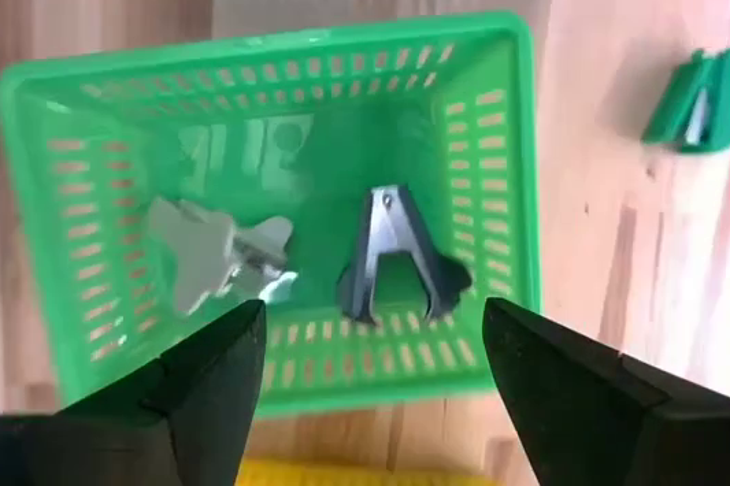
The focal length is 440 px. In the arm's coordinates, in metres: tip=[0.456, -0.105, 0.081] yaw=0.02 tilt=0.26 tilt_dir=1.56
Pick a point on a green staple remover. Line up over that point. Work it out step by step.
Green staple remover: at (701, 103)
Going straight down, the gripper lands at: (363, 273)
Error right in the picture: about 0.131 m
Error up in the picture: about 0.066 m
Picture right, in the arm's axes = (cos(yaw), sin(yaw)) = (cos(0.02), sin(0.02)) = (1.000, 0.020)
Picture up, in the arm's axes = (-sin(yaw), cos(yaw)) = (-0.020, 1.000)
Move = error right * picture right + error up * picture up = 0.131 * (1.000, 0.020) + 0.066 * (-0.020, 1.000) = (0.130, 0.069) m
Target = tip + move = (0.456, -0.105) + (0.130, 0.069) = (0.586, -0.036) m
Distance to move = sqrt(0.130^2 + 0.069^2) = 0.147 m
Lined up already (within 0.02 m)? 0.147 >= 0.02, so no
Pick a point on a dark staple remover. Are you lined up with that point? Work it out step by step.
Dark staple remover: at (386, 232)
Going straight down, the gripper lands at: (363, 273)
Error right in the picture: about 0.008 m
Error up in the picture: about 0.016 m
Picture right, in the arm's axes = (cos(yaw), sin(yaw)) = (cos(0.02), sin(0.02)) = (1.000, 0.020)
Picture up, in the arm's axes = (-sin(yaw), cos(yaw)) = (-0.020, 1.000)
Move = error right * picture right + error up * picture up = 0.008 * (1.000, 0.020) + 0.016 * (-0.020, 1.000) = (0.008, 0.016) m
Target = tip + move = (0.456, -0.105) + (0.008, 0.016) = (0.464, -0.089) m
Distance to move = sqrt(0.008^2 + 0.016^2) = 0.018 m
Lined up (within 0.02 m)? 0.018 < 0.02, so yes
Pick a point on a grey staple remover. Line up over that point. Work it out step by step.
Grey staple remover: at (215, 253)
Going straight down, the gripper lands at: (363, 273)
Error right in the picture: about -0.051 m
Error up in the picture: about 0.011 m
Picture right, in the arm's axes = (cos(yaw), sin(yaw)) = (cos(0.02), sin(0.02)) = (1.000, 0.020)
Picture up, in the arm's axes = (-sin(yaw), cos(yaw)) = (-0.020, 1.000)
Move = error right * picture right + error up * picture up = -0.051 * (1.000, 0.020) + 0.011 * (-0.020, 1.000) = (-0.051, 0.010) m
Target = tip + move = (0.456, -0.105) + (-0.051, 0.010) = (0.405, -0.095) m
Distance to move = sqrt((-0.051)^2 + 0.010^2) = 0.052 m
Lined up already (within 0.02 m)? 0.052 >= 0.02, so no
